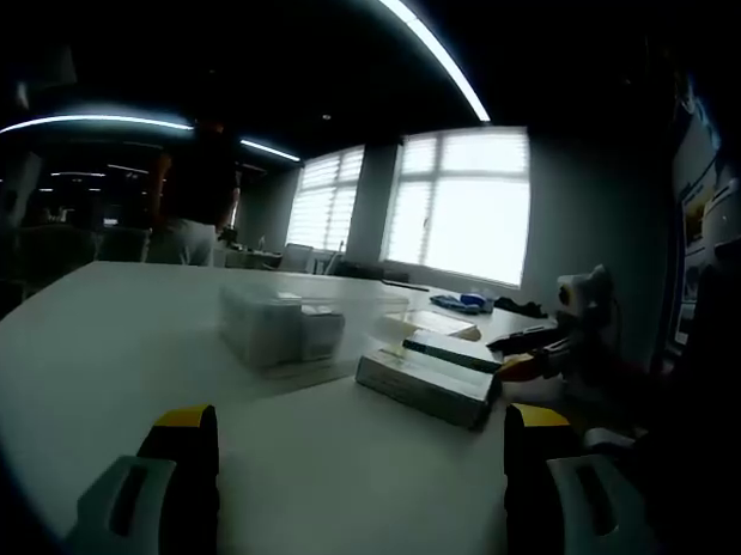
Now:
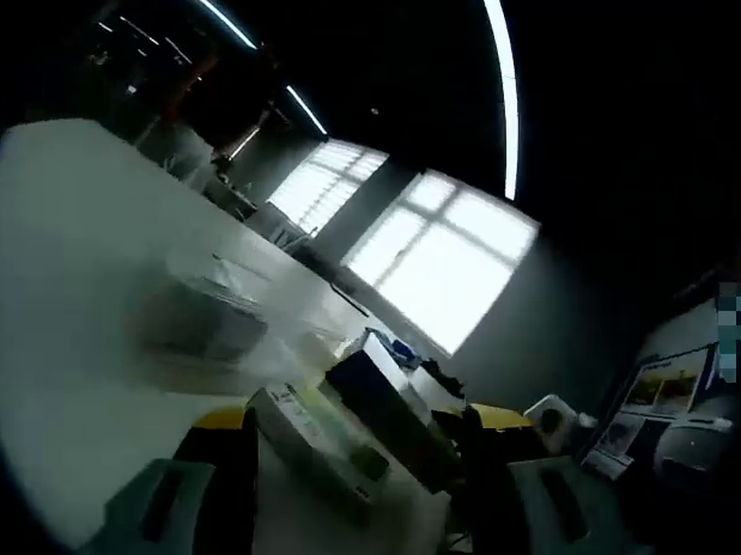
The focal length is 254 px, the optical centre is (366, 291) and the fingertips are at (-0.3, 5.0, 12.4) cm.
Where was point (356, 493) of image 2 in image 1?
[475, 400]
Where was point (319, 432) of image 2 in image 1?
[425, 370]
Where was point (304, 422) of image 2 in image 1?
[410, 368]
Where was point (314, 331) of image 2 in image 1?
[387, 313]
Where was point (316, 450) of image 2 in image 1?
[430, 382]
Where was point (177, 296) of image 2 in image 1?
[264, 319]
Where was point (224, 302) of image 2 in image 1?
[302, 310]
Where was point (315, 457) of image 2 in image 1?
[431, 387]
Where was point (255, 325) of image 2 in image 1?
[334, 320]
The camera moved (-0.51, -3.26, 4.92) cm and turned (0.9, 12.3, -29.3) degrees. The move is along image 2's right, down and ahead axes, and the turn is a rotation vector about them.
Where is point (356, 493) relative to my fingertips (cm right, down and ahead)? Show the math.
In image 1: (475, 400)
Lens distortion: too large to triangulate
Estimated depth ≈ 13.3 cm
Right of the camera ≈ -0.7 cm
Down from the camera ≈ 13.9 cm
From the fingertips = (right, down, depth) - fingertips = (-0.7, 13.9, 13.3) - (-0.3, 5.0, 12.4) = (-0.4, 8.9, 0.9) cm
Between the fingers? no
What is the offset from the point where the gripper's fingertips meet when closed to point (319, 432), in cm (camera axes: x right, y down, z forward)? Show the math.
In image 1: (425, 370)
Lens distortion: too large to triangulate
Estimated depth ≈ 16.9 cm
Right of the camera ≈ -3.6 cm
Down from the camera ≈ 10.7 cm
From the fingertips = (right, down, depth) - fingertips = (-3.6, 10.7, 16.9) - (-0.3, 5.0, 12.4) = (-3.3, 5.7, 4.5) cm
Between the fingers? no
